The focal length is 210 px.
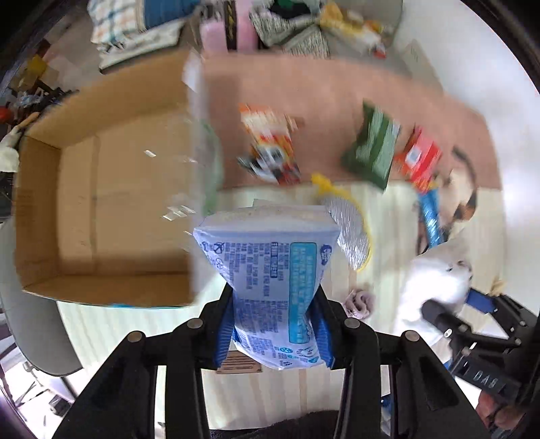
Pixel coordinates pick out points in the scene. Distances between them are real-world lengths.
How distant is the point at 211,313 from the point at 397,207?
0.283 metres

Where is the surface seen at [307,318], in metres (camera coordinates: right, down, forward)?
(0.018, 0.044, 0.096)

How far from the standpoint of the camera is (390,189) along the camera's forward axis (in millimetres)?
259

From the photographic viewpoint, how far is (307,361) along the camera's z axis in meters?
0.101

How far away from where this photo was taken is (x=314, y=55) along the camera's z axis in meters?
0.245

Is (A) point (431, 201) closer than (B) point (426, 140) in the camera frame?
No

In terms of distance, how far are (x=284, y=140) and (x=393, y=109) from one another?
20.8 cm

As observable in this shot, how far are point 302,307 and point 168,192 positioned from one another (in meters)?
0.212

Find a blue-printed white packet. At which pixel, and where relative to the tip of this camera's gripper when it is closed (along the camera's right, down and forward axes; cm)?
[270, 266], offset (0.0, -1.8, -3.7)

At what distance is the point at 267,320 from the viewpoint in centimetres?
9.8

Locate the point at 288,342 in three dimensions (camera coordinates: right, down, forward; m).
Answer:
(0.009, 0.060, 0.099)

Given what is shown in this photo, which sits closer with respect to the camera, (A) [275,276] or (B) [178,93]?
(A) [275,276]

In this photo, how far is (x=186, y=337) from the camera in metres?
0.067

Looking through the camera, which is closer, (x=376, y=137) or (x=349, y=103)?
(x=376, y=137)

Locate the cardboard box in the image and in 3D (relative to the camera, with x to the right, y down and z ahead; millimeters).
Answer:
(101, 203), at (-242, -38, 219)

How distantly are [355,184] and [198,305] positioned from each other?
25.8cm

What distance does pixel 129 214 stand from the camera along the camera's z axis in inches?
8.84

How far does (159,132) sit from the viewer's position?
0.226 metres

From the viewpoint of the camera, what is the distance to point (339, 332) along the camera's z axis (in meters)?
0.073
